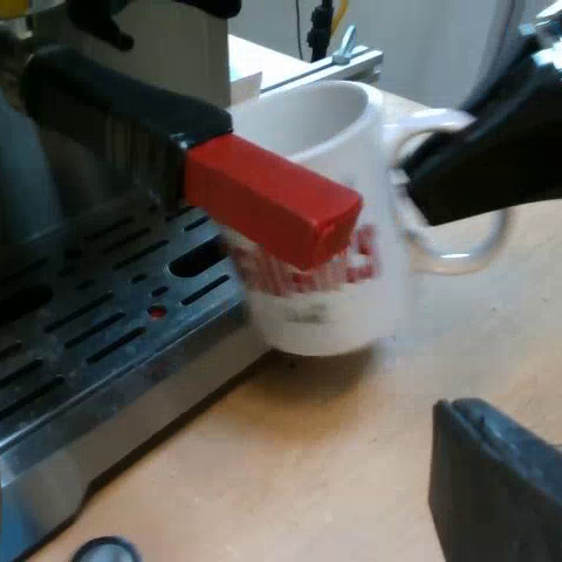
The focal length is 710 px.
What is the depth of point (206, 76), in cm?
44.6
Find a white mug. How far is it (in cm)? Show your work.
Pixel: (331, 309)
Edges: (319, 83), (397, 318)
Size in pixels = sqrt((397 - 319)^2 + (318 - 83)^2) = 248 px
Real size ≈ 11.5 cm
Distance from the camera = focal length * real size / size in pixels = 710 * 11.5 / 248 = 32.9 cm
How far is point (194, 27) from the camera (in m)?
0.420
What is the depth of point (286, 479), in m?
0.348
